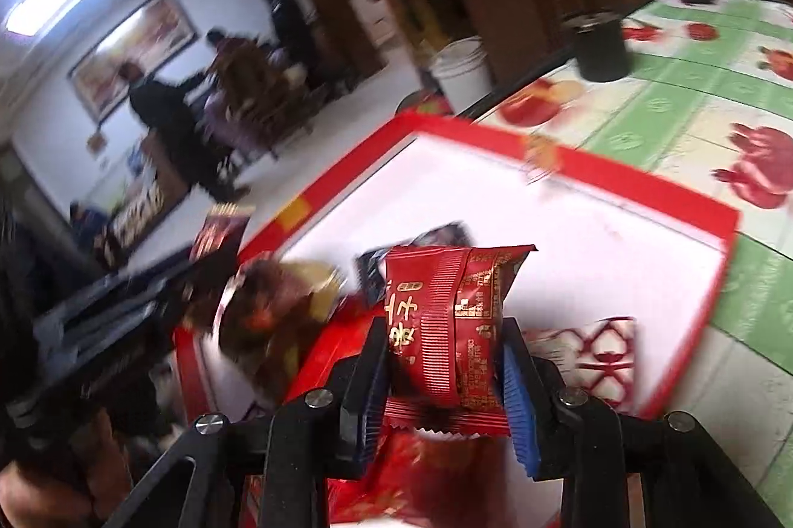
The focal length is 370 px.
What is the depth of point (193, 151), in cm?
241.9
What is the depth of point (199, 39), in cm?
339.6
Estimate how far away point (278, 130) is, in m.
2.967
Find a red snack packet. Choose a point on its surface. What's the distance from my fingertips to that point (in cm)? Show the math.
Where the fingertips would meet: at (442, 334), depth ~ 12.9 cm
Red snack packet: at (445, 294), depth ~ 10.8 cm
Forward = object depth - fingertip depth = 10.8 - 12.9 = -2.1 cm
Right of the fingertips ~ 0.1 cm
Down from the fingertips ~ -1.8 cm
Total distance = sqrt(forward**2 + right**2 + down**2) = sqrt((-2.1)**2 + 0.1**2 + (-1.8)**2) = 2.8 cm
